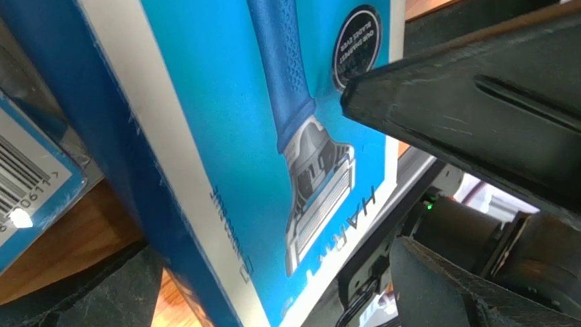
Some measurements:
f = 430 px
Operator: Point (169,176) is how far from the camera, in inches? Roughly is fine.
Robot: It's about 4 in away.
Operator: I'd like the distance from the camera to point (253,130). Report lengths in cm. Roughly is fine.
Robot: Roughly 11 cm.
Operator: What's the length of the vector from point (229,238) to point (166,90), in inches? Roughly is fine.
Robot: My estimate is 2 in.
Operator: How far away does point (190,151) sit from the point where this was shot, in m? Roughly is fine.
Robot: That's 0.10 m.
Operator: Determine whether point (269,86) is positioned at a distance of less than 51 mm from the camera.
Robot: No.
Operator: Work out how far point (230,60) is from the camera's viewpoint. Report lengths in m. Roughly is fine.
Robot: Maybe 0.10 m.
